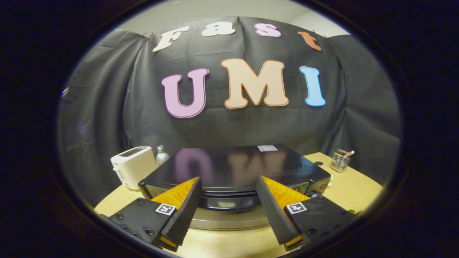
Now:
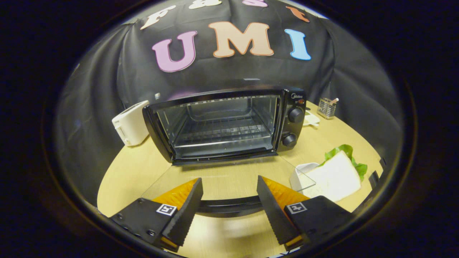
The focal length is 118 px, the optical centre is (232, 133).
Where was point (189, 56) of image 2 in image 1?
[198, 101]
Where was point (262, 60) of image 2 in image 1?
[276, 111]
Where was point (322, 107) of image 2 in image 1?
[335, 160]
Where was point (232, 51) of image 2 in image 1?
[245, 101]
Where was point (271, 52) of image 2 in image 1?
[286, 101]
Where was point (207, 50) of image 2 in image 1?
[218, 96]
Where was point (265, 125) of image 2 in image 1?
hidden
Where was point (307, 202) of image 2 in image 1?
on the gripper
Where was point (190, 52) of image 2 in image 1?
[200, 98]
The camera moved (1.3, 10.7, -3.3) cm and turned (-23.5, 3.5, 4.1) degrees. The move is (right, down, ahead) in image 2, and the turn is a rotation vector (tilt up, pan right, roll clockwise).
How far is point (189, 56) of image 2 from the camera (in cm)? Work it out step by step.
In image 1: (198, 101)
Lens distortion: too large to triangulate
Estimated depth ≈ 48.5 cm
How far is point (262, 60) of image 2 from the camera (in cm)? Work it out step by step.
In image 1: (276, 111)
Lens distortion: too large to triangulate
Estimated depth ≈ 53.3 cm
